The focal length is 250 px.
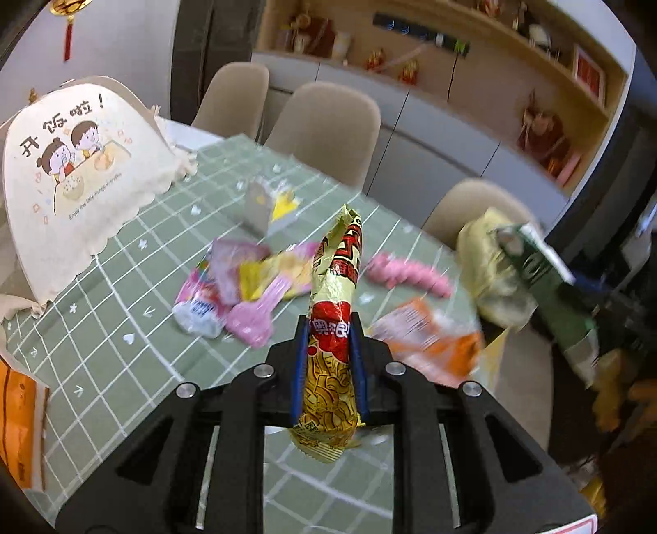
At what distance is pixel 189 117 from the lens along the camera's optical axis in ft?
4.57

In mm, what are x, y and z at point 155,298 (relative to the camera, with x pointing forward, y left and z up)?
(247, 202, -44)

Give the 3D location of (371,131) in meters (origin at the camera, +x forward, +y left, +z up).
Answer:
(0.832, -0.168, 0.483)

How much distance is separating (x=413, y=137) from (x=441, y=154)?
137 millimetres

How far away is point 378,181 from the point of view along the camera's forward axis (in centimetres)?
111.5

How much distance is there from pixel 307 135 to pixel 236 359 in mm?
906

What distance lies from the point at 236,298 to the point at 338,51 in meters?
1.34

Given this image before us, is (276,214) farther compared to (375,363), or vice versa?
(276,214)

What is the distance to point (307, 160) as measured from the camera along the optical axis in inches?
38.10

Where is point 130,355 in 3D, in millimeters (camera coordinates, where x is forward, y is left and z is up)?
(195, 209, -100)

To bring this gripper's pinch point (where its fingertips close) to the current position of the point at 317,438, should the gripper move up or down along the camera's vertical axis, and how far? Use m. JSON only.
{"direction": "down", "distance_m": 0.044}

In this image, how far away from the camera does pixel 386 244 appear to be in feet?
1.34

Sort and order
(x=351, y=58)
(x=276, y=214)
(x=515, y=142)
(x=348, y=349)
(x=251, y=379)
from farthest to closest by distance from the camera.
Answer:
(x=351, y=58) > (x=515, y=142) > (x=276, y=214) > (x=348, y=349) > (x=251, y=379)

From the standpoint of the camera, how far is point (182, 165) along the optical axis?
15.82 inches

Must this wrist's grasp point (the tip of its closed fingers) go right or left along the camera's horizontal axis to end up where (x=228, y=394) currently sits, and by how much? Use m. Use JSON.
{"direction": "left", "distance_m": 0.029}

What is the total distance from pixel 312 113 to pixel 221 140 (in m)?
0.49

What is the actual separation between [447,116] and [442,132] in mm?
71

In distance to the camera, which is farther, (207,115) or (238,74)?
(207,115)

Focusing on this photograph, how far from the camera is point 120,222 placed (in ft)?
0.97

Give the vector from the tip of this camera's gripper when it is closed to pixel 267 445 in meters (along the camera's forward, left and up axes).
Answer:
(0.055, 0.054, -0.137)

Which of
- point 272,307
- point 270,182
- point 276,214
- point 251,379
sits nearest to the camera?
point 251,379

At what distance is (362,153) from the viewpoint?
0.87m

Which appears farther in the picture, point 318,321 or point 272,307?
point 272,307

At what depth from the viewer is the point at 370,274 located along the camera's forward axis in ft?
1.11

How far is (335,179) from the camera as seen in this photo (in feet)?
3.17

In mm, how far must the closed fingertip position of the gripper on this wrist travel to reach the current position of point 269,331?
152

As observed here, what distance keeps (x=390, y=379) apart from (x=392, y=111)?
3.534ft
